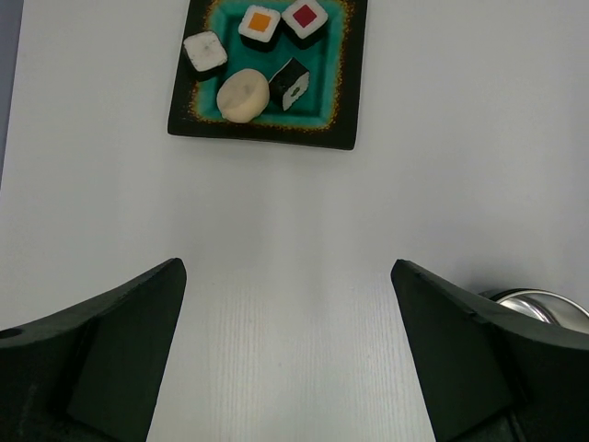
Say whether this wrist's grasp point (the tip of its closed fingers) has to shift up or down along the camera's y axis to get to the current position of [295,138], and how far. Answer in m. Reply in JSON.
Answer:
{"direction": "up", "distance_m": 0.110}

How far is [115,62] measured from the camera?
0.436 meters

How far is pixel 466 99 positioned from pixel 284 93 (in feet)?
0.676

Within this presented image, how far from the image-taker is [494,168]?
0.387m

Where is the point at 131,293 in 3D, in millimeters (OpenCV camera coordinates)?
(-48, 20, 105)

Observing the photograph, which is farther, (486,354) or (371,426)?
(371,426)

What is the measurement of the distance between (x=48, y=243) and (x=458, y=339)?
0.451 m

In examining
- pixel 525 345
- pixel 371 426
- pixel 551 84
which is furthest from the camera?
pixel 551 84

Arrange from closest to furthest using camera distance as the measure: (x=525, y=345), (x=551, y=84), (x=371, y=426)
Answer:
(x=525, y=345), (x=371, y=426), (x=551, y=84)

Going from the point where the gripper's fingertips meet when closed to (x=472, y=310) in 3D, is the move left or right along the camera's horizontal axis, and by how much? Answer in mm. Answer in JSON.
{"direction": "right", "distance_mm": 47}

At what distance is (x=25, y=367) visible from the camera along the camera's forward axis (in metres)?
0.061

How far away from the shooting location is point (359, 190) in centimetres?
39.2

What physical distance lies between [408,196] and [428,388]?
0.971 feet

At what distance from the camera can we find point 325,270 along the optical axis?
382 mm

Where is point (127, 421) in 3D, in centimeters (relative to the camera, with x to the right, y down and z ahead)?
(-4.7, 5.5, 9.9)

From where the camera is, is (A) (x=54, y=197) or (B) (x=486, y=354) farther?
(A) (x=54, y=197)

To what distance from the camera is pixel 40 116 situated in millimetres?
432

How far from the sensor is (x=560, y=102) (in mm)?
393

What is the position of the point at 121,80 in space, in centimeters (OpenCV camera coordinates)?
(-21.1, -17.4, 43.2)

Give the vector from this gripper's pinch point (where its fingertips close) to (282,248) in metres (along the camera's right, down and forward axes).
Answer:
(-0.013, 0.006, 0.239)

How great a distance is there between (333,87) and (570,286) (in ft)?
1.062

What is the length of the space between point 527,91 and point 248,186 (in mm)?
330

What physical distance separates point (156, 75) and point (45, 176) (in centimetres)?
17.8

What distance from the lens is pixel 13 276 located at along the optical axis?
0.402 m

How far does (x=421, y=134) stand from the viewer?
0.398m

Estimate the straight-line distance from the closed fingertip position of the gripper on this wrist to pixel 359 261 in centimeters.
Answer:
24.2
